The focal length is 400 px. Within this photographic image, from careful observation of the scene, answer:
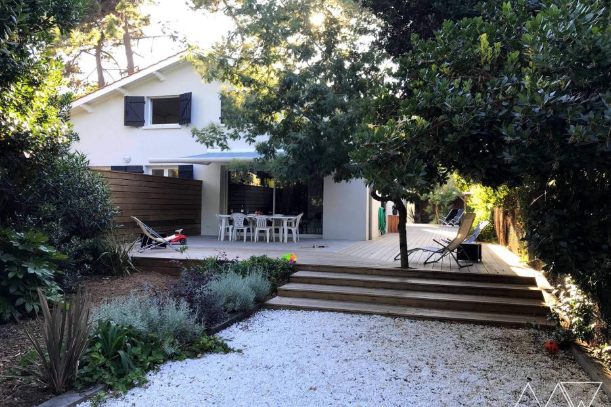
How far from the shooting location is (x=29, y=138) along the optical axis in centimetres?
479

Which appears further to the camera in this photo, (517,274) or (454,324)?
(517,274)

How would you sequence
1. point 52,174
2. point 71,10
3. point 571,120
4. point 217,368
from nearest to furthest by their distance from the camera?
point 571,120, point 217,368, point 71,10, point 52,174

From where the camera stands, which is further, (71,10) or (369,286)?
(369,286)

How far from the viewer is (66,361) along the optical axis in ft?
10.1

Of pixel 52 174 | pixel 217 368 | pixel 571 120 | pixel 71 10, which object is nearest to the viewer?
pixel 571 120

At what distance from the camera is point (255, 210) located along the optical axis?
13320mm

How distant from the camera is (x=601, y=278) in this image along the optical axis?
11.4 feet

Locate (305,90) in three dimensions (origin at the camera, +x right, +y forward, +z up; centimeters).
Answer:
(-1, 866, 245)

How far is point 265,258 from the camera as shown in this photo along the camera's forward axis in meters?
6.78

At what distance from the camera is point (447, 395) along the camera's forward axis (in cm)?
324

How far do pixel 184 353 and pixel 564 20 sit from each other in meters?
4.29

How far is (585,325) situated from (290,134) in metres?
6.24

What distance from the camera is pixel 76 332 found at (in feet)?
10.4

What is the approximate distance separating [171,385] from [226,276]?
265 cm

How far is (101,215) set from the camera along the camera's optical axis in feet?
21.6

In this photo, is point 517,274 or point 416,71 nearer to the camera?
point 416,71

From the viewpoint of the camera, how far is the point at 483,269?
667cm

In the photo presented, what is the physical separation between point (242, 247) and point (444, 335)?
576 cm

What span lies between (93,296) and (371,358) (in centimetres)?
397

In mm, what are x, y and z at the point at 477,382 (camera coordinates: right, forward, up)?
(1514, 3490, -1571)

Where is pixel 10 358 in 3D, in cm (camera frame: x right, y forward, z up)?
(-268, 361, -141)

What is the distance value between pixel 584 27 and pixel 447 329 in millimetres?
3531
